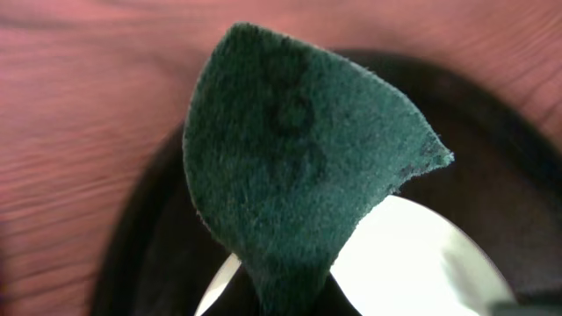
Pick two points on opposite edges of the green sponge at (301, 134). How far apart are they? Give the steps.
Physical span ≈ 5.3 cm
Opposite edges: (210, 230), (365, 69)
Apparent span = √((365 - 210)² + (230 - 69)²) = 223 px
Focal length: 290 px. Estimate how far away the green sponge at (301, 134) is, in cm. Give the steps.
Depth = focal length · physical span / apparent span = 290 · 5.3 / 223 = 6.9 cm
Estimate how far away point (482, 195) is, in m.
0.224
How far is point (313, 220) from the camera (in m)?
0.065
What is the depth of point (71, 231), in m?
0.163
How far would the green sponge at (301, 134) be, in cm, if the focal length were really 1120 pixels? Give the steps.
Depth = focal length · physical span / apparent span = 1120 · 5.3 / 223 = 26.6 cm
